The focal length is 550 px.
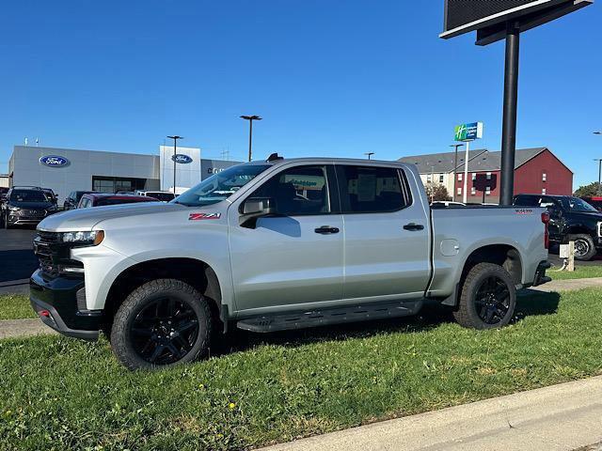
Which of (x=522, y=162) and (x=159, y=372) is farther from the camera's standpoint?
(x=522, y=162)

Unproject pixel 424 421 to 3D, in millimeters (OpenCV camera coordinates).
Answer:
(857, 1358, 3783)

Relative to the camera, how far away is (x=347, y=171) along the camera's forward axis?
5.65m

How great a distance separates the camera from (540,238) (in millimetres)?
6734

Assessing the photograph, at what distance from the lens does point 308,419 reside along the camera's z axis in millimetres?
3750

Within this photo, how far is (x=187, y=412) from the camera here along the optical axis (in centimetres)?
374

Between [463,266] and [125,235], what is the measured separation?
3.72 metres

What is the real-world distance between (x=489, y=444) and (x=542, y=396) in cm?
100

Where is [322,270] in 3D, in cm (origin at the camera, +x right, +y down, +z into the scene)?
(20, 43, 525)

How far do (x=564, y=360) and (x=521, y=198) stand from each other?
14.0 meters

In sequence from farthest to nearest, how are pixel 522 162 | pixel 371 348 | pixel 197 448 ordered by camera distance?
1. pixel 522 162
2. pixel 371 348
3. pixel 197 448

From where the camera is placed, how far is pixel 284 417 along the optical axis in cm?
375

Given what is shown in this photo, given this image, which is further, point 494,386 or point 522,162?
point 522,162

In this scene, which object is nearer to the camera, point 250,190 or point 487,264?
point 250,190

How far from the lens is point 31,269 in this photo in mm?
10789

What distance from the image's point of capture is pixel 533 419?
13.3ft

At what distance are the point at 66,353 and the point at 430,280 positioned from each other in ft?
12.2

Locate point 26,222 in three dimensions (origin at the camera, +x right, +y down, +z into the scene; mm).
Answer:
(-9912, -119, 19750)

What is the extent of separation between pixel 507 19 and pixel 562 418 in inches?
361

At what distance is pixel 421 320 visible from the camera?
690 cm

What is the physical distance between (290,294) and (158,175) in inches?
2119

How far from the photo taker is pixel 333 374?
15.1 ft

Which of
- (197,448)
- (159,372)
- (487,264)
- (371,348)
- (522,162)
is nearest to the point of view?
(197,448)
